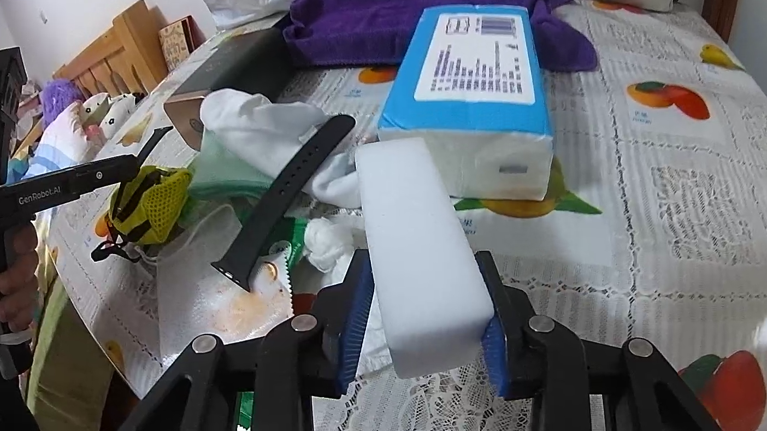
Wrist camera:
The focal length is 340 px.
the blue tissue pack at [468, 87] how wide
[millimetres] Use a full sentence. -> For the blue tissue pack at [468, 87], the width is 85 millimetres.
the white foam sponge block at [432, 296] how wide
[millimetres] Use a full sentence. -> For the white foam sponge block at [432, 296], the width is 30 millimetres.
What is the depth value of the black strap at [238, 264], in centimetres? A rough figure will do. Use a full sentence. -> In this image, the depth of the black strap at [238, 264] is roughly 16 centimetres.
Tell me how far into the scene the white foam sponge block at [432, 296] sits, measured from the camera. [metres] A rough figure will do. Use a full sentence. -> The white foam sponge block at [432, 296] is at a depth of 0.09 metres.
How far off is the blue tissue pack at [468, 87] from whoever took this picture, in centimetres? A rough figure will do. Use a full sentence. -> The blue tissue pack at [468, 87] lies at roughly 18 centimetres from the camera.
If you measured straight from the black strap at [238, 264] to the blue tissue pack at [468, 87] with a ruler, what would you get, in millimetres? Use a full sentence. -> The 3D distance between the black strap at [238, 264] and the blue tissue pack at [468, 87] comes to 159 millimetres.
